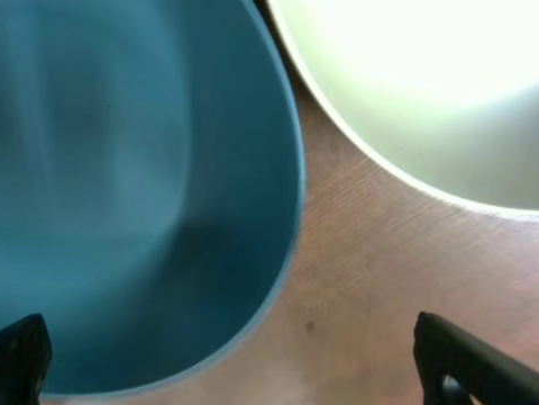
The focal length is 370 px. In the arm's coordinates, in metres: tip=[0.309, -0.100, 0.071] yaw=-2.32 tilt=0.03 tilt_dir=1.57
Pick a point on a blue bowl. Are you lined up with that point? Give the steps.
Blue bowl: pixel (85, 159)
Where the gripper would land: (228, 209)
Gap right in the picture ≈ -0.064 m
Gap up in the picture ≈ 0.019 m
Picture right, in the arm's axes = (cos(yaw), sin(yaw)) = (cos(-2.32), sin(-2.32)) = (-0.681, -0.732)
Picture up, in the arm's axes = (-sin(yaw), cos(yaw)) = (0.732, -0.681)
Move = gap right · picture right + gap up · picture up = -0.064 · (-0.681, -0.732) + 0.019 · (0.732, -0.681) = (0.057, 0.034) m
Target = tip + move = (0.309, -0.100) + (0.057, 0.034) = (0.366, -0.066) m
Length of the move = √(0.057² + 0.034²) = 0.066 m
Lined up (within 0.02 m)? 0.066 ≥ 0.02, so no
